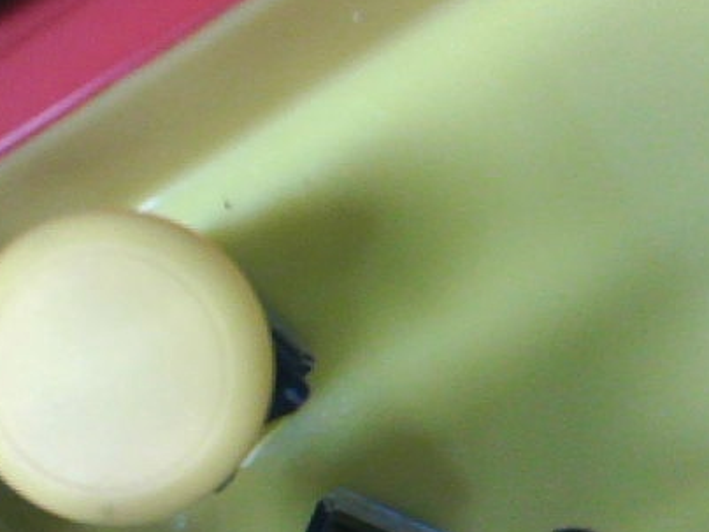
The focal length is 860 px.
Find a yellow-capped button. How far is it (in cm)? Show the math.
Pixel: (118, 360)
Endpoints: (114, 215), (114, 524)
Size in the image = 524 - 215 = 309 px
Actual size ~ 3.8 cm
Depth = focal length * actual size / size in the image = 860 * 3.8 / 309 = 10.6 cm
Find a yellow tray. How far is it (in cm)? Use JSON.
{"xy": [553, 208], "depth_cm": 17.9}
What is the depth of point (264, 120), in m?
0.178
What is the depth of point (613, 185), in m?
0.178
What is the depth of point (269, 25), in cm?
15.5
